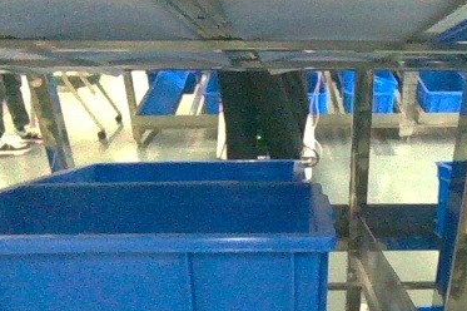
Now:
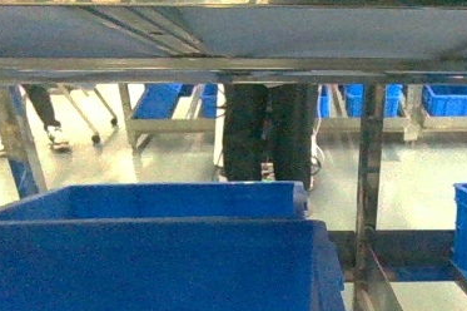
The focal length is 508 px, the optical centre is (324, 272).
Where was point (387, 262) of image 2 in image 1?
[377, 233]
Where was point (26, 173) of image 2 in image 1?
[57, 156]
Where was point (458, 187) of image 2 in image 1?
[440, 164]
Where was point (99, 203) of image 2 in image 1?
[120, 178]
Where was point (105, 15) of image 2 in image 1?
out of view
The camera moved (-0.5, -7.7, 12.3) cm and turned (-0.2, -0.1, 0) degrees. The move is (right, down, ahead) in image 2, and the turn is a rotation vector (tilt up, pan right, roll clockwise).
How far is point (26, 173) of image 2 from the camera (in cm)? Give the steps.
Match in image 1: (57, 156)
Lens distortion: small
Without the rotation = (57, 156) rotated by (0.2, 0.1, 0) degrees = (58, 154)
Parallax in x = 58 − 26 = 32 px
Pixels from centre = 58 − 324 = -266 px
Depth = (focal length × move right − pixels from centre × move ahead) ÷ parallax = (508 × (-0.5) − (-266) × 12.3) ÷ 32 = (-254 − (-3271.8)) ÷ 32 = 3017.8 ÷ 32 = 94.3 cm
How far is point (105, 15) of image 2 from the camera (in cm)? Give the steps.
Match in image 1: out of view, so can't triangulate
Estimated depth ≈ 22.2 cm
